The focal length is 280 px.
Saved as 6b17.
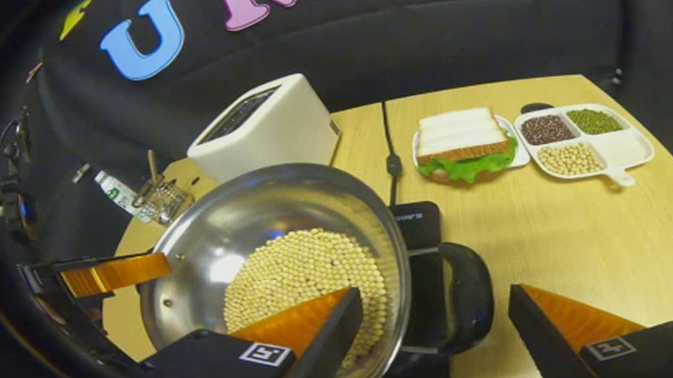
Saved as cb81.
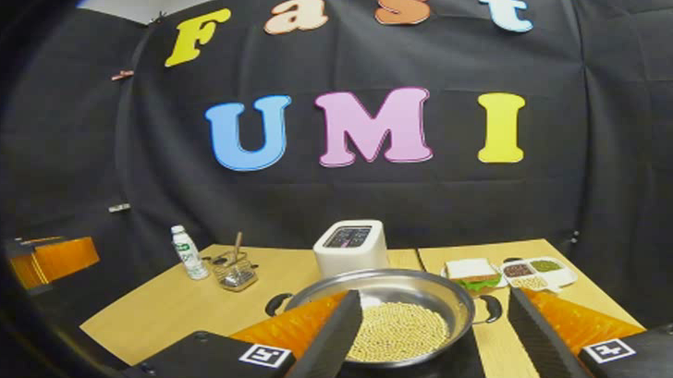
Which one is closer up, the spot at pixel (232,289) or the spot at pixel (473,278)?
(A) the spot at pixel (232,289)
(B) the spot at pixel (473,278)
(B) the spot at pixel (473,278)
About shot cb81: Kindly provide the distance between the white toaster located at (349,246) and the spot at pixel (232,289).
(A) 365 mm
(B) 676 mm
(A) 365 mm
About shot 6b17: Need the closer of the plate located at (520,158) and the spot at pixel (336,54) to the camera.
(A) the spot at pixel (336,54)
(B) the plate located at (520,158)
(B) the plate located at (520,158)
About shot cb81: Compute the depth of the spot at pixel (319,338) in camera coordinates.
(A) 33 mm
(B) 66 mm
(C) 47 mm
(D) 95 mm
(D) 95 mm
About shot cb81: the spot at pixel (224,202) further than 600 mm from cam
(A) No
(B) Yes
(B) Yes
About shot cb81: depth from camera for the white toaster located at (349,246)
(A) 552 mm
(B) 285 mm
(A) 552 mm
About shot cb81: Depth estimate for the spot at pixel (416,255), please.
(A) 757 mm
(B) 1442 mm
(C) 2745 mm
(A) 757 mm
